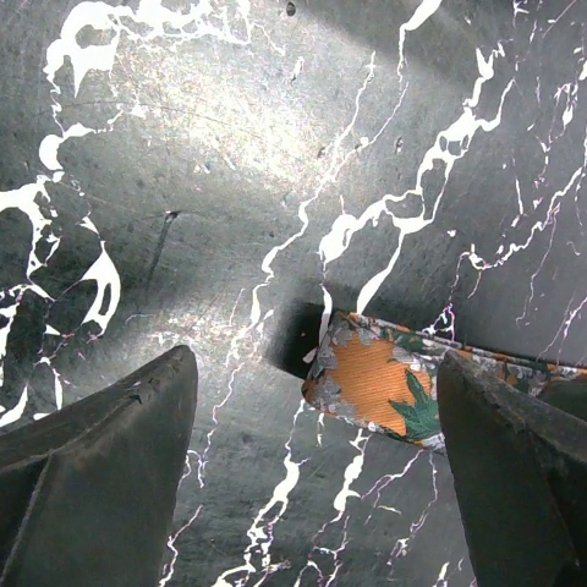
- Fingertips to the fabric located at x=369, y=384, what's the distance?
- approximately 6.2 cm
